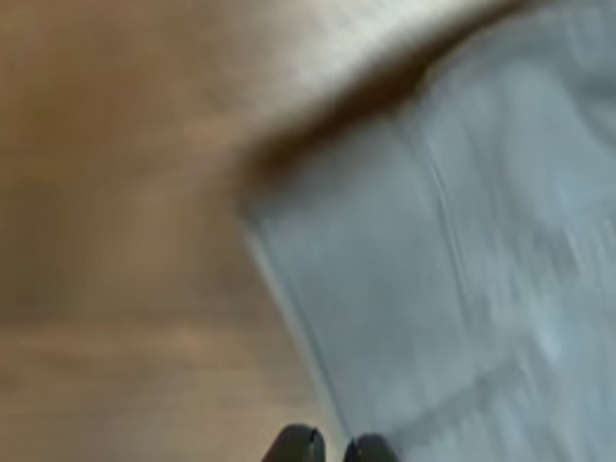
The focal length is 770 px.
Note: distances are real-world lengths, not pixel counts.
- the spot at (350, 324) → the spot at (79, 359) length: 7.6 cm
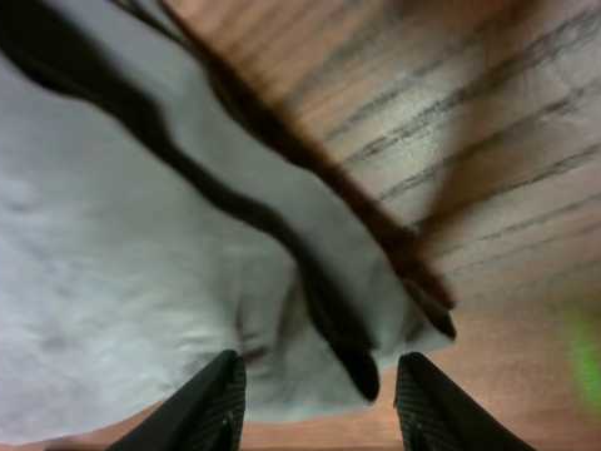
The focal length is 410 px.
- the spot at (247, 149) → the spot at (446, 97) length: 3.5 cm
